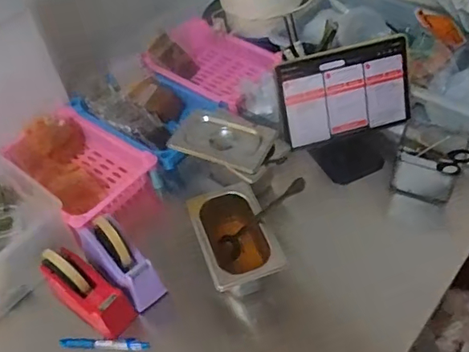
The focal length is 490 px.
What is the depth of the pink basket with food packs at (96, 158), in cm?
97.3
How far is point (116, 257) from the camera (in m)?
0.756
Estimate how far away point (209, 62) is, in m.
1.093
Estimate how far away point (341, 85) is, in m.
0.881
